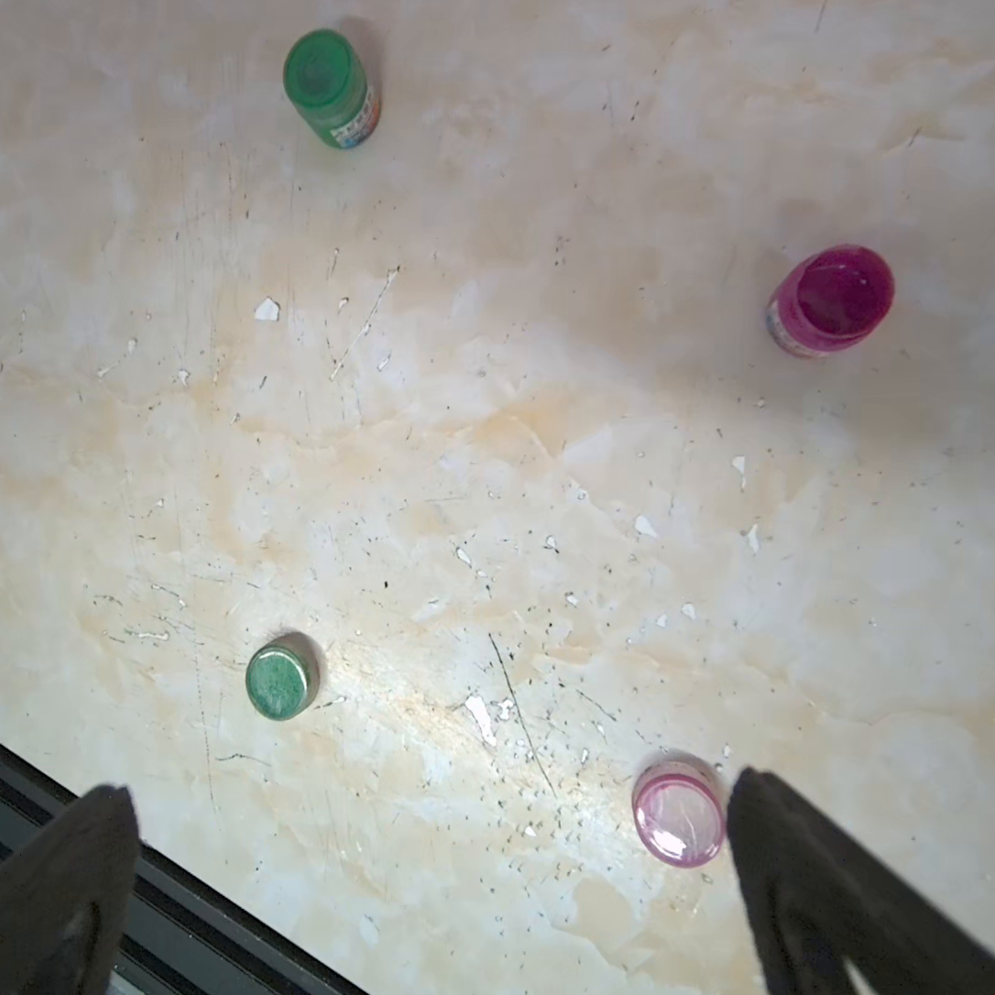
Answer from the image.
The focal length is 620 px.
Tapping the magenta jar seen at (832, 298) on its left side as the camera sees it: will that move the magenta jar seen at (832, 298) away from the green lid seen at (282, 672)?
yes
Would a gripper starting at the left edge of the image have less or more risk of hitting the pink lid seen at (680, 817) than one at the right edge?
less
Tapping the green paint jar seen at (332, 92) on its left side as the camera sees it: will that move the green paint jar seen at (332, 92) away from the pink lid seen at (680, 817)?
no
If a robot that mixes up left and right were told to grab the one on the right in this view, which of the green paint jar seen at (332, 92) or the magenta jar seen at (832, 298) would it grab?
the green paint jar
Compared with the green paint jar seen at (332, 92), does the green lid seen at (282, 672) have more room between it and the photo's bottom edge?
no
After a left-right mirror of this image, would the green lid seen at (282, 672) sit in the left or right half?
right
